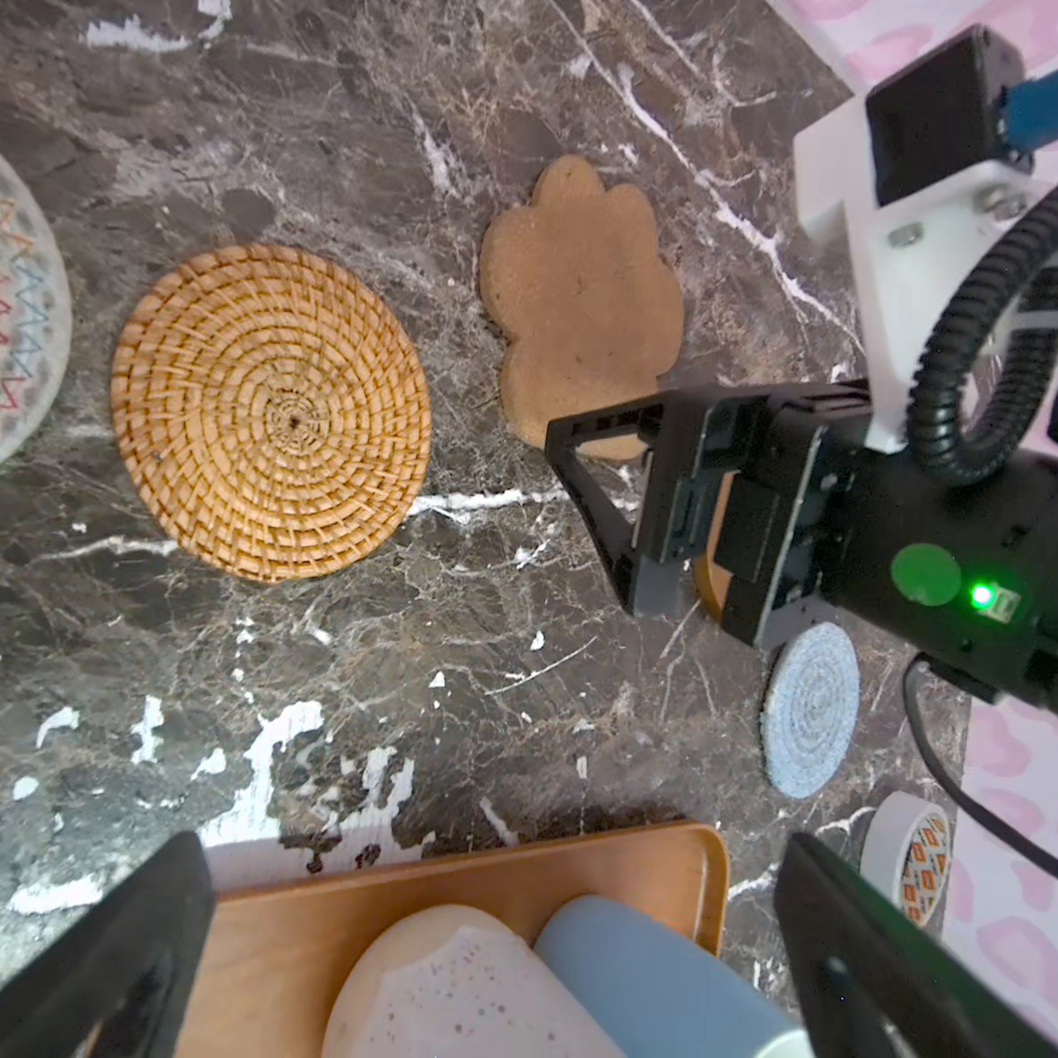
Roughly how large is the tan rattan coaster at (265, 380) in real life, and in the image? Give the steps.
Physical size ≈ 10.4 cm
Opposite edges: (134, 479), (409, 342)
Apparent size = √((409 − 134)² + (479 − 342)²) = 307 px
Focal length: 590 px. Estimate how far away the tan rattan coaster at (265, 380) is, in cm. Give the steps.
Distance from the camera = focal length × physical size / apparent size = 590 × 10.4 / 307 = 20.0 cm
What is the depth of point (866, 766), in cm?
44.6
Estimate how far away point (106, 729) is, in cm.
18.6
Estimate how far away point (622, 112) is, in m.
0.28
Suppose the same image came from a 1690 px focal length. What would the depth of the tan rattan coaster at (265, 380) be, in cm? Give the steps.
Distance from the camera = focal length × physical size / apparent size = 1690 × 10.4 / 307 = 57.3 cm
